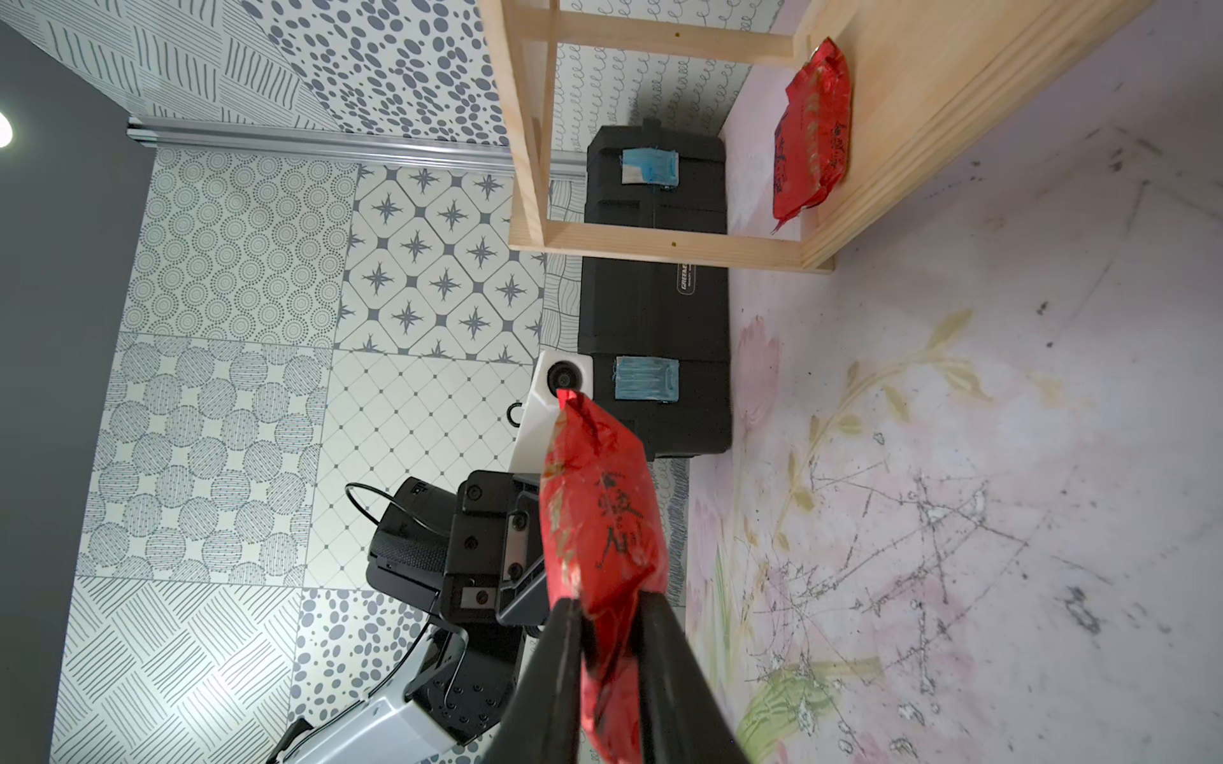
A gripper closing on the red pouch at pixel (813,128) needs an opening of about 0.049 metres.
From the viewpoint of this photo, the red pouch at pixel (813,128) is 0.256 metres away.
